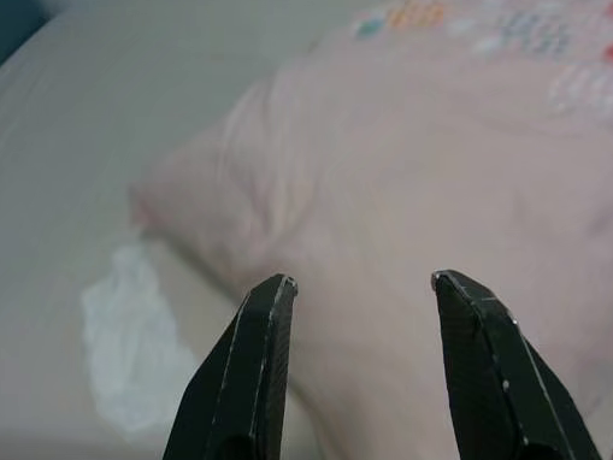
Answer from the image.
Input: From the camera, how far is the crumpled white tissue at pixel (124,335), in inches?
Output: 17.9 inches.
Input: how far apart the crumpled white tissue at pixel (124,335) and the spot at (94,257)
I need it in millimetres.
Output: 115 millimetres.
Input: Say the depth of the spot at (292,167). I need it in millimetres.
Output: 339 millimetres.
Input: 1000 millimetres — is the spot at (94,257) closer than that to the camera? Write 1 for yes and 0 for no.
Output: 1
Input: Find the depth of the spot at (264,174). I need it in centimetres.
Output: 34.6 centimetres.
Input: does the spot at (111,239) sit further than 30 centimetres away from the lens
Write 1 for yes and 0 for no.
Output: 1
